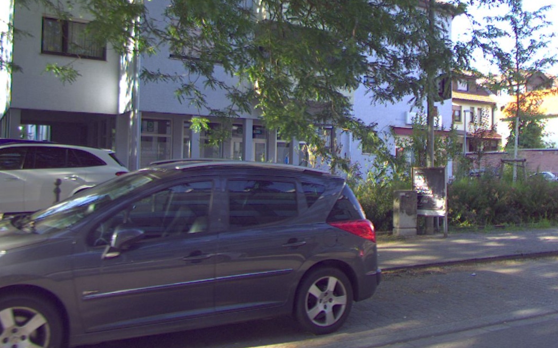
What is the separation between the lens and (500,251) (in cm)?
863

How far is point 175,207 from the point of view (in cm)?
554

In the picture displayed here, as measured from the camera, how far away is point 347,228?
5.10 meters

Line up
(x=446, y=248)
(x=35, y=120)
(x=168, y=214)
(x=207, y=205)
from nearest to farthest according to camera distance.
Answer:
(x=207, y=205) < (x=168, y=214) < (x=446, y=248) < (x=35, y=120)

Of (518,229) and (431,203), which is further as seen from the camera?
(518,229)

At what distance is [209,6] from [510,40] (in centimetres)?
1287

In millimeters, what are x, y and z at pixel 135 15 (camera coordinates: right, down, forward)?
(-1722, -1825, 6248)

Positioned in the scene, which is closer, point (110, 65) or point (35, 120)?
point (110, 65)

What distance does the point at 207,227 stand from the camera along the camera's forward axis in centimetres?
443

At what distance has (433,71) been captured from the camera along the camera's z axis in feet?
18.3

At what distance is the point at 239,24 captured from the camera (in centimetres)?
920

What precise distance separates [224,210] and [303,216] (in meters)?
0.75

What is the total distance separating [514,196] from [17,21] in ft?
53.9

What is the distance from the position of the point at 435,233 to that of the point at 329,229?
230 inches

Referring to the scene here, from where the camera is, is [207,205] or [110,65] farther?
[110,65]

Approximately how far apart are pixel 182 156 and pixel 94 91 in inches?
160

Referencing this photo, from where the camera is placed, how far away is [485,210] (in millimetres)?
11406

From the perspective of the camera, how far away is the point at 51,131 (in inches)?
1028

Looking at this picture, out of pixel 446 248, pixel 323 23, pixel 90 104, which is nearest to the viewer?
pixel 323 23

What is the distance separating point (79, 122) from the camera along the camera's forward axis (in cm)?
2354

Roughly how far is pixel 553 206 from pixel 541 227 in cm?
117

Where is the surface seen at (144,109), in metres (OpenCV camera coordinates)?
(-4.61, -2.15, 18.17)

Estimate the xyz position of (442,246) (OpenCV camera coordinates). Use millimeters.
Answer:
(2770, 1184, 8873)
